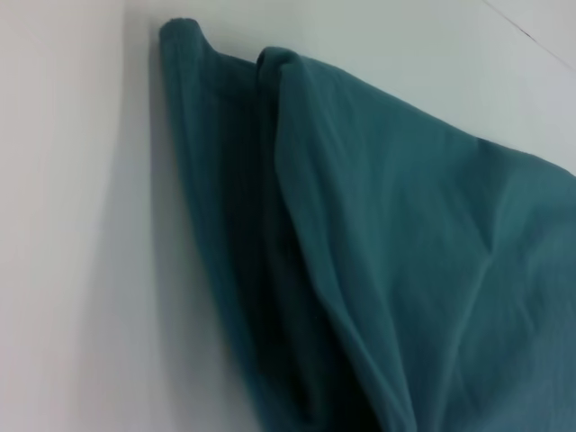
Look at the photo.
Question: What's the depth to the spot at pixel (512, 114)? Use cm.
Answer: Around 45.8 centimetres.

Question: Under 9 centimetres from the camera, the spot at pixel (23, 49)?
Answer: Nope

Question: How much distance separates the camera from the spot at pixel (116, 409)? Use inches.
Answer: Roughly 7.6 inches from the viewpoint.

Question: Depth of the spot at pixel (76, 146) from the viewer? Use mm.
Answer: I'd estimate 206 millimetres.

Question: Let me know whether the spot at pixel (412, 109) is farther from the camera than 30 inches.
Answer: Nope

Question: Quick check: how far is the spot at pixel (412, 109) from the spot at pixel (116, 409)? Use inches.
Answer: ~9.3 inches

